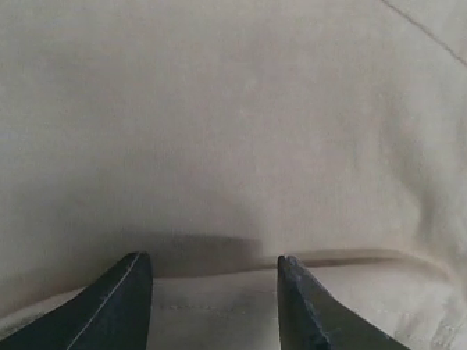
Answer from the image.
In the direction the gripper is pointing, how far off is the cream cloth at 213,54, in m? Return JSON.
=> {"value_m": 0.039}
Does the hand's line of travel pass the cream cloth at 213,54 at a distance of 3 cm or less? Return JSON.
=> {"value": false}
